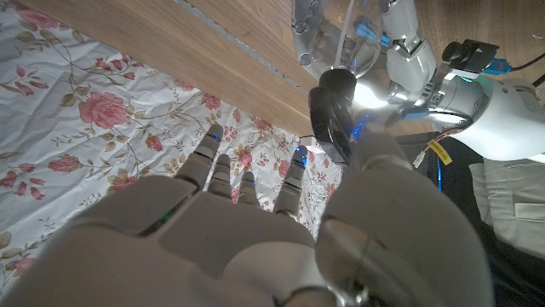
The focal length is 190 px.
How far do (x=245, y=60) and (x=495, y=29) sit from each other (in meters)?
0.442

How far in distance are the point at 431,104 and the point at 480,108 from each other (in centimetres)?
5.5

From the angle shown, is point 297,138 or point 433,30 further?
point 297,138

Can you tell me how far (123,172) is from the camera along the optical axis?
18.26 inches

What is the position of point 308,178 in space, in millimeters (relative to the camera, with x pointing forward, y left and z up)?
(960, -166, -86)

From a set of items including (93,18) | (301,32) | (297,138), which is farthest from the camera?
(297,138)

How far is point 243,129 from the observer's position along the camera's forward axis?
0.699 meters

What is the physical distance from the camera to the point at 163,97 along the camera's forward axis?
1.738 feet

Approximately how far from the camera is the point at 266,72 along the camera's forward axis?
1.551ft

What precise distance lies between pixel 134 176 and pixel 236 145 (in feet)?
0.975

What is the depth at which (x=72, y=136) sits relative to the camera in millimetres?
405

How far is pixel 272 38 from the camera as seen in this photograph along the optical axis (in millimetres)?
370

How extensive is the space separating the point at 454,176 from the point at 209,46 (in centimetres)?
167.9

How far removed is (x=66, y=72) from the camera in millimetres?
405

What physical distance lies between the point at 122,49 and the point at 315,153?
84.2 cm

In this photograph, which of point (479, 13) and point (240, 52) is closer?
point (479, 13)

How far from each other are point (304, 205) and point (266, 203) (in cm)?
24.6

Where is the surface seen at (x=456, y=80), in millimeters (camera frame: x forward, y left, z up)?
(217, -205, 84)

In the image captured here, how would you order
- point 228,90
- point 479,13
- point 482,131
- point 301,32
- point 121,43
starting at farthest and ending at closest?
point 228,90 → point 121,43 → point 479,13 → point 482,131 → point 301,32

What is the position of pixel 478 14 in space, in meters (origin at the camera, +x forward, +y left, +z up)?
(0.282, -0.299, 0.199)

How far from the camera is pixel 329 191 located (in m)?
1.026

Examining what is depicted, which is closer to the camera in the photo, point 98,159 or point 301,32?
point 301,32

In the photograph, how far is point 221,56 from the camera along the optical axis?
0.439 metres
